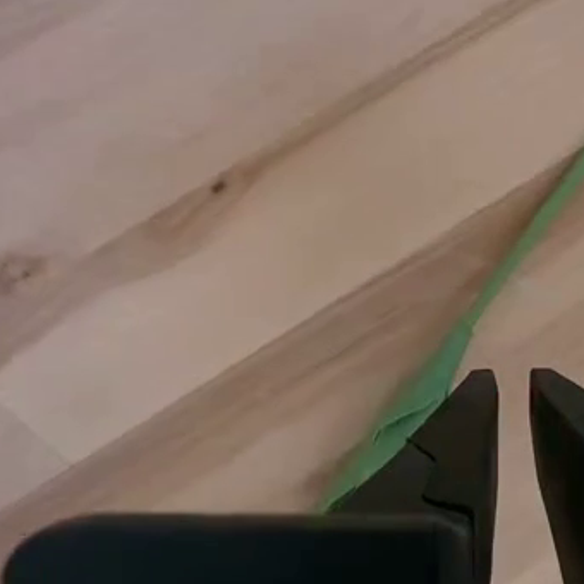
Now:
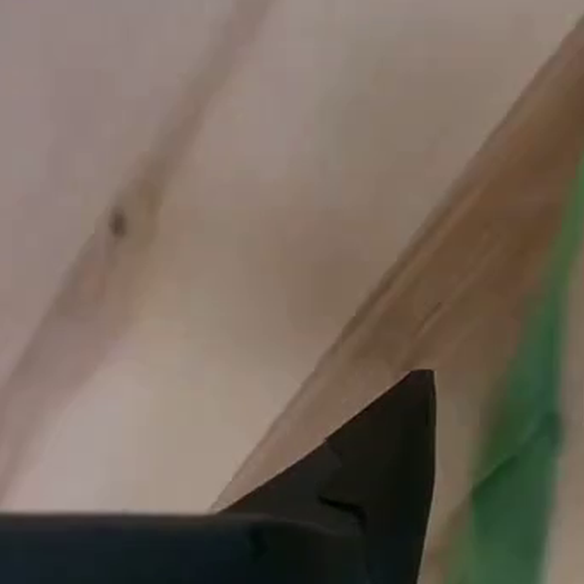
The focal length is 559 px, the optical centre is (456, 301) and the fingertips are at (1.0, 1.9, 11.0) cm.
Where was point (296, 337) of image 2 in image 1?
[298, 295]
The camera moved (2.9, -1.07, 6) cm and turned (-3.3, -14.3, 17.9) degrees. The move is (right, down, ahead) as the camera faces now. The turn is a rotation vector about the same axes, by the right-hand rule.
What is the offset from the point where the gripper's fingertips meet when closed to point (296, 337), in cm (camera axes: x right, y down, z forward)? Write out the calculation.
Same point in image 1: (298, 295)
Lens distortion: small
Corrected for the turn = (298, 295) rotated by (3.3, 14.3, -17.9) degrees = (440, 290)
Shift in x = 440 - 296 = 144 px
Pixels from centre = 440 - 456 = -16 px
Depth = (focal length * move right - pixels from centre * move ahead) / shift = (559 * 2.9 - (-16) * 6) / 144 = (1621.1 - (-96)) / 144 = 1717.1 / 144 = 11.9 cm
Right of the camera = (x - centre x) * depth / focal length = (296 - 456) * 11.9 / 559 = -3.4 cm
Down from the camera = (y - centre y) * depth / focal length = (337 - 301) * 11.9 / 559 = 0.8 cm
Offset = (right, down, depth) - fingertips = (-3.4, 0.8, 11.9) - (1.0, 1.9, 11.0) = (-4.4, -1.1, 0.9) cm
Between the fingers? maybe
